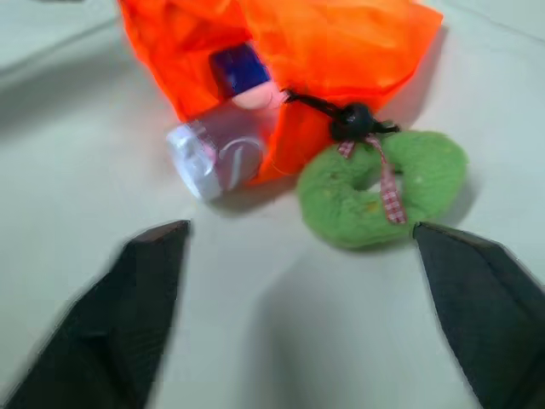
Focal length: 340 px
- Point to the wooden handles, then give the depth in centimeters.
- This photo doesn't show any wooden handles.
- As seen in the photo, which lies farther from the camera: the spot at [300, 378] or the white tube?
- the white tube
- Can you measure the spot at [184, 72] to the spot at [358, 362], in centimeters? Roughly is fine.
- ~17cm
